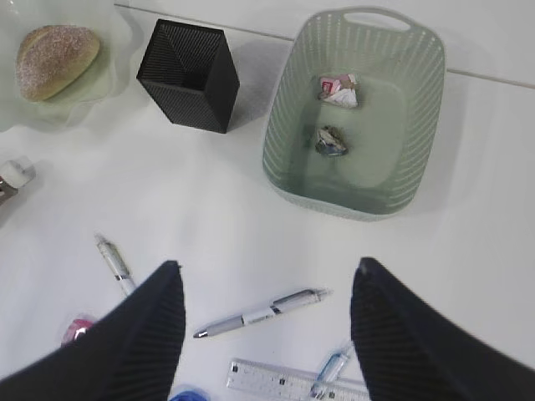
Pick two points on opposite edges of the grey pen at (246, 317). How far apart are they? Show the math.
Actual size ~ 14.9 cm
Opposite edges: (193, 335), (327, 290)
Apparent size = sqrt((327 - 193)**2 + (335 - 290)**2) = 141 px
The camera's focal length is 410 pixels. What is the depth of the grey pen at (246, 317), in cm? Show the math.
Distance from the camera = focal length * actual size / apparent size = 410 * 14.9 / 141 = 43.3 cm
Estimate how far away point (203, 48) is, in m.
0.45
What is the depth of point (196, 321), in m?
0.44
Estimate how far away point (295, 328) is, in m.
0.43
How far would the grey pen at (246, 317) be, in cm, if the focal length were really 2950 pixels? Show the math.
Distance from the camera = focal length * actual size / apparent size = 2950 * 14.9 / 141 = 311.7 cm
